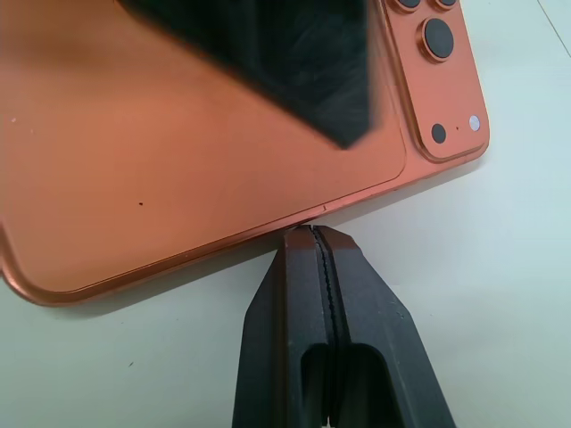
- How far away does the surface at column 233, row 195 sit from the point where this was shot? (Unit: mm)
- 92 mm
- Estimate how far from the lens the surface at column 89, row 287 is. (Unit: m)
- 0.077 m
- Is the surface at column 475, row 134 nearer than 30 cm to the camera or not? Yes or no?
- yes
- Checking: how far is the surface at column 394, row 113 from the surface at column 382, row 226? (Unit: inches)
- 1.5 in
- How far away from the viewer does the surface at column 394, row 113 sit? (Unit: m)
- 0.116 m
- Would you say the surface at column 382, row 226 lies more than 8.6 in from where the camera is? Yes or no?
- no
